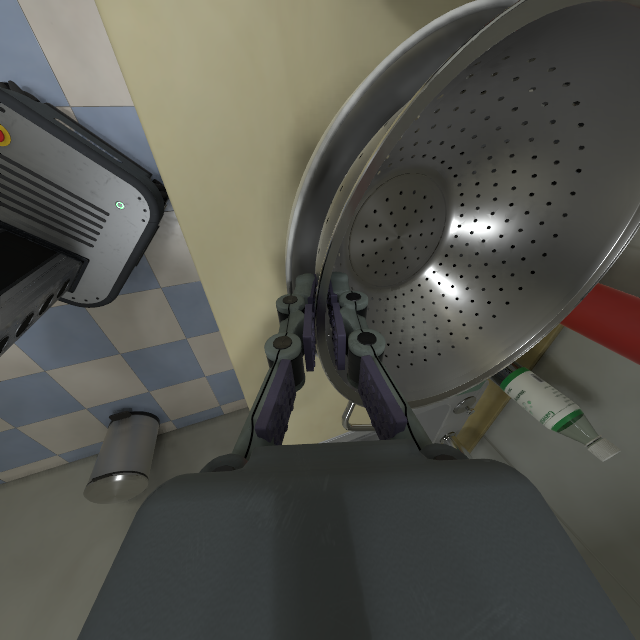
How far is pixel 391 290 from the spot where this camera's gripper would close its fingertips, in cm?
14.9

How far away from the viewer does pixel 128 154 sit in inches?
31.06

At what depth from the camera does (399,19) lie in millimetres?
170

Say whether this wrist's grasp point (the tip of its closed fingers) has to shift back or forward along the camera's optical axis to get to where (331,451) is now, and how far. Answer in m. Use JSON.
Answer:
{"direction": "back", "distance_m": 0.086}

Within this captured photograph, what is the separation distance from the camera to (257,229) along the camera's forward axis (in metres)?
0.218

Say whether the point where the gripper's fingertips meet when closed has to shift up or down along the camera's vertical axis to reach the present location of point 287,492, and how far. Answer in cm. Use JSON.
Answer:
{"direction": "down", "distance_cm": 4.1}

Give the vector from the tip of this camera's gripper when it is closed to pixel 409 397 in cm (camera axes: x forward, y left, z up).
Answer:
(7.2, -7.8, -7.8)

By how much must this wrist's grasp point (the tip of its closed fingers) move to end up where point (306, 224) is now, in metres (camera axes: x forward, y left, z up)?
(0.046, 0.012, 0.065)

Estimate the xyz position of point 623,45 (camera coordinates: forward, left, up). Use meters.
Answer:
(0.104, -0.133, 0.120)

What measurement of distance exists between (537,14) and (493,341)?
8.72 inches

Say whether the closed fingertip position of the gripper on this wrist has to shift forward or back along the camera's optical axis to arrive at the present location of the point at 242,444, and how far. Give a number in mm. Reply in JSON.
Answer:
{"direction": "back", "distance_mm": 68}

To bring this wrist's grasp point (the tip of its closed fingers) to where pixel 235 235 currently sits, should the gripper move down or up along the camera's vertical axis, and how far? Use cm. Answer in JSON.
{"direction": "up", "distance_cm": 6.6}

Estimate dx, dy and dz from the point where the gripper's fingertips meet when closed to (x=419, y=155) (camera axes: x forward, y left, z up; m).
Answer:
(0.046, -0.076, 0.118)

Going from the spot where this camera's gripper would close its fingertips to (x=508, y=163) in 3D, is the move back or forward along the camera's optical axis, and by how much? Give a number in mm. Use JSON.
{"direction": "forward", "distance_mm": 48}

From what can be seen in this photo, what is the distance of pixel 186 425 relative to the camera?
1.597m

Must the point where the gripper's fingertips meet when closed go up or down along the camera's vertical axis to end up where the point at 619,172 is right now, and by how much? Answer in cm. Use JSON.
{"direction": "up", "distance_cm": 8.5}

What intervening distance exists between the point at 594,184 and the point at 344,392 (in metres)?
0.227

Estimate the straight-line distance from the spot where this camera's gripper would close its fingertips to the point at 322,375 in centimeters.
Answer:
24.7

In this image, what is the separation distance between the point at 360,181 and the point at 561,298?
9.01 inches

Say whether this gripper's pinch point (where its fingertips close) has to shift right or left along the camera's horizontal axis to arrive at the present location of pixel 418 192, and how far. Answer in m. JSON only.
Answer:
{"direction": "right", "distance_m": 0.086}
